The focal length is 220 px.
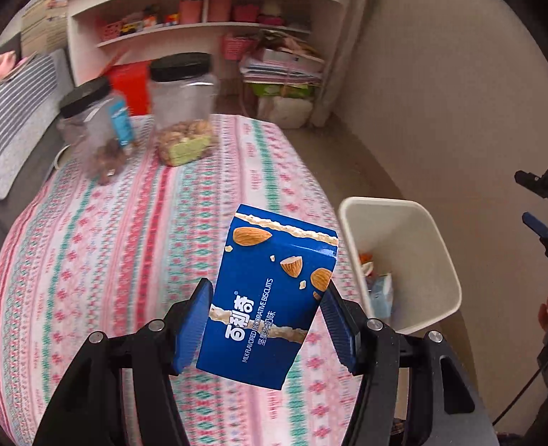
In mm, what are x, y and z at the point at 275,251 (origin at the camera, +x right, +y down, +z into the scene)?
(1, 14, 105)

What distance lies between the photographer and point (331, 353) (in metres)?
0.20

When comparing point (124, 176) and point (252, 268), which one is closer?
point (252, 268)

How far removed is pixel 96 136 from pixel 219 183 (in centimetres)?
20.9

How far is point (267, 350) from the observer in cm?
10.5

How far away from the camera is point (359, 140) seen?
32.61 inches

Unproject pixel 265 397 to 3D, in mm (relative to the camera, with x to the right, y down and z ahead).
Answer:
(-7, 173, 167)

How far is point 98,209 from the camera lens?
10.00 inches

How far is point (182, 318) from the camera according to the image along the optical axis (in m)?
0.08

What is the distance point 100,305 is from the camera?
18.3 centimetres

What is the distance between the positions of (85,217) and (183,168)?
180mm

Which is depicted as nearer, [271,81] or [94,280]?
[94,280]

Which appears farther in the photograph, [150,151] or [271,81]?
[271,81]

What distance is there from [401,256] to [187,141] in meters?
0.48

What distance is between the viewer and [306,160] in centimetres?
81.4

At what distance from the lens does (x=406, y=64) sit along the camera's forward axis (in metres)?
0.50

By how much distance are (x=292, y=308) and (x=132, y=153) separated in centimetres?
36.5
